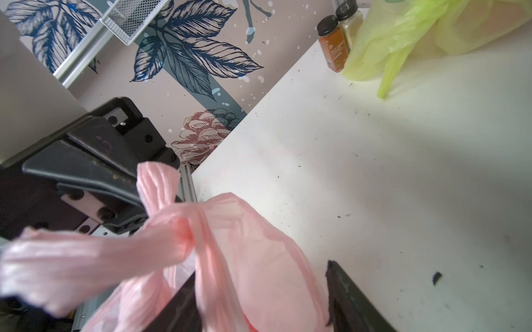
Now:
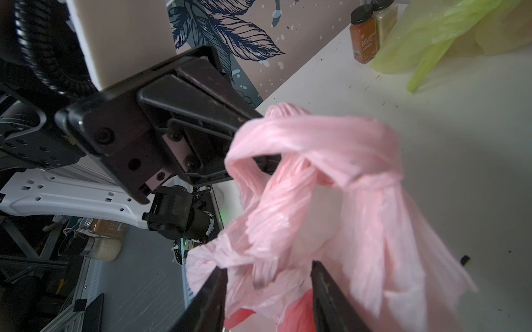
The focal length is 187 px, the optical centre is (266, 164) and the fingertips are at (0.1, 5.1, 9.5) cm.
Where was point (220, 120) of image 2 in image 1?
[96, 180]
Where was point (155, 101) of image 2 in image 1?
[36, 171]
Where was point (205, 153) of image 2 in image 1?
[115, 204]
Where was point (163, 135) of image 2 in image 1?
[62, 196]
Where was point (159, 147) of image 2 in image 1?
[68, 206]
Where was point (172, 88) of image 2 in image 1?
[56, 155]
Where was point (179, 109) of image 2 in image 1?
[58, 175]
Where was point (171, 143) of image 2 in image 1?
[73, 202]
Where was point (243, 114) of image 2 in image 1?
[121, 170]
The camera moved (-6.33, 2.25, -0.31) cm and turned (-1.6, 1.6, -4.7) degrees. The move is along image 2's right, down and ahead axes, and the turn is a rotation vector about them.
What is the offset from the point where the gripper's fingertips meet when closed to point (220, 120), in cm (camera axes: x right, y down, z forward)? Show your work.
Same point in image 1: (96, 180)
Lens distortion: small
With the camera's turn undone = (96, 180) rotated by (1.6, -1.6, 4.7) degrees = (86, 161)
Parallax in x = 86 - 220 = -134 px
Pixels from centre = 86 - 266 = -180 px
Depth = (focal length · move right - pixels from centre · move ahead) / parallax = (187 · (-6.33) - (-180) · (-0.31)) / (-134) = (-1183.71 - 55.8) / (-134) = -1239.51 / (-134) = 9.3 cm
Right of the camera ≈ -2.3 cm
Down from the camera ≈ -2.0 cm
From the fingertips = (right, down, depth) - fingertips = (-2.3, -2.0, 9.3) - (0.1, 5.1, 9.5) = (-2.4, -7.1, -0.2) cm
If I closed now, would that point be between the fingertips? no
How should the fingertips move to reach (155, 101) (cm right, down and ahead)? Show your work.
Same point in image 1: (36, 171)
Lens distortion: small
With the camera's turn undone = (36, 171) rotated by (1.6, -1.6, 4.7) degrees = (23, 146)
Parallax in x = 23 - 155 = -132 px
Pixels from centre = 23 - 266 = -243 px
Depth = (focal length · move right - pixels from centre · move ahead) / parallax = (187 · (-6.33) - (-243) · (-0.31)) / (-132) = (-1183.71 - 75.33) / (-132) = -1259.04 / (-132) = 9.5 cm
Right of the camera ≈ -5.7 cm
Down from the camera ≈ -3.0 cm
From the fingertips = (right, down, depth) - fingertips = (-5.7, -3.0, 9.5) - (0.1, 5.1, 9.5) = (-5.8, -8.1, 0.0) cm
If I closed now, would that point be between the fingertips? no
